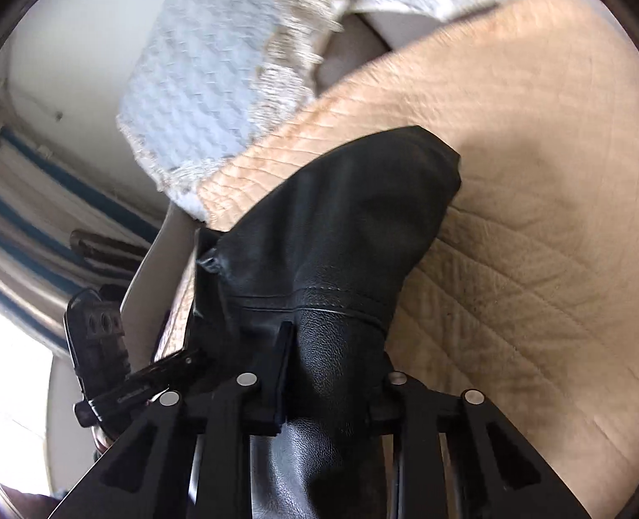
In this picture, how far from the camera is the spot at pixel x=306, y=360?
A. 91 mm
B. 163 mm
A.
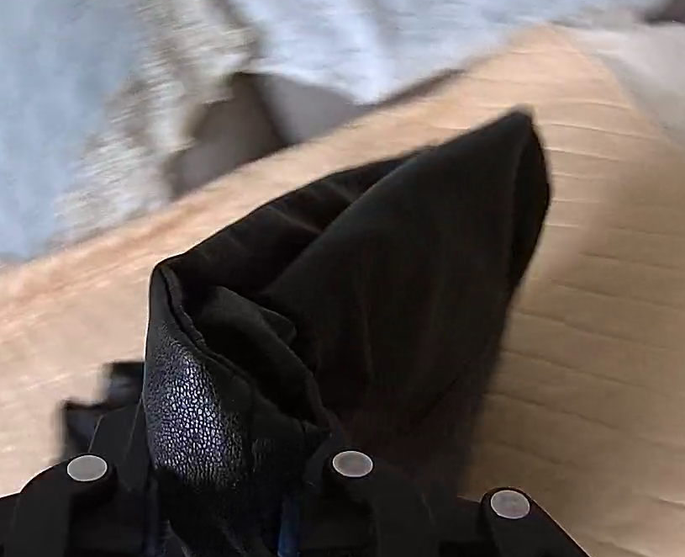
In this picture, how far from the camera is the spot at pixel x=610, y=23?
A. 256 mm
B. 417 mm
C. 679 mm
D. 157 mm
B.
